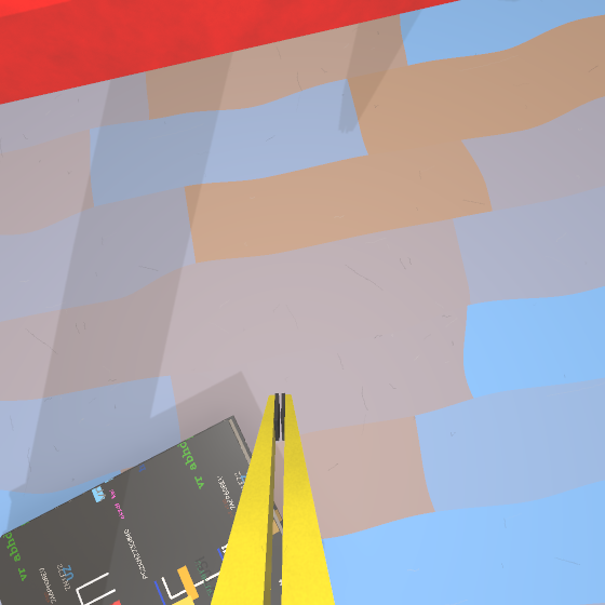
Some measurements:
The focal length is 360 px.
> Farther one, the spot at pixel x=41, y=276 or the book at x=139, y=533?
The spot at pixel x=41, y=276 is deeper.
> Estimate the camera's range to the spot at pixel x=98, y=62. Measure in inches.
17.8 inches, roughly.
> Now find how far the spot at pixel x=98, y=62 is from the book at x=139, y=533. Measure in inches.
Close to 20.5 inches.
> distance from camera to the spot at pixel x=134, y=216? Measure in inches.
10.1 inches, roughly.
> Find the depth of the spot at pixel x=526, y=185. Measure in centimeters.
About 24.1 centimeters from the camera.
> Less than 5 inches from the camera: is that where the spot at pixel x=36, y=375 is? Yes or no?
no
